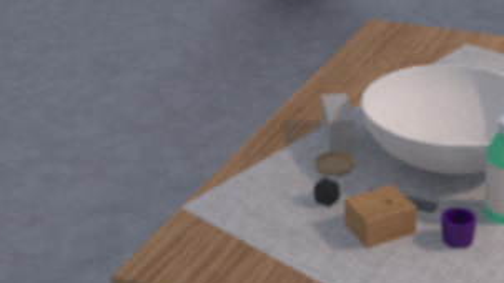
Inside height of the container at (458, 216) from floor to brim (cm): 2.8
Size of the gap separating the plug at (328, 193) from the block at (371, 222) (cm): 3.7
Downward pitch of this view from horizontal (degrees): 29
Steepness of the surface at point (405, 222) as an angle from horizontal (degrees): 90
